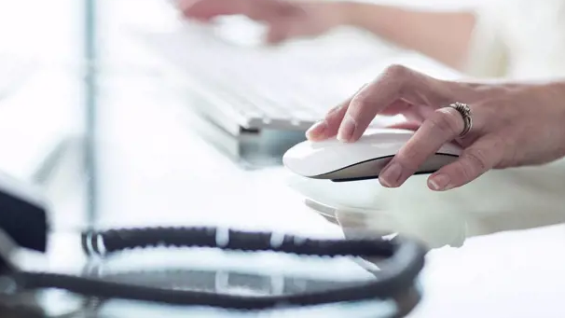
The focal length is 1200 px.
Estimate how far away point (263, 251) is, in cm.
65.1
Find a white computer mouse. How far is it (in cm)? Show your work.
Pixel: (358, 157)
Edge pixels: (283, 160), (461, 149)
Apparent span = sqrt((461 - 283)^2 + (160 - 149)^2) = 178 px
Physical span ≈ 10.8 cm
Distance from the camera = focal length * physical span / apparent span = 1200 * 10.8 / 178 = 72.8 cm
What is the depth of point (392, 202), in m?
0.73
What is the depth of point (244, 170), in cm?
78.6
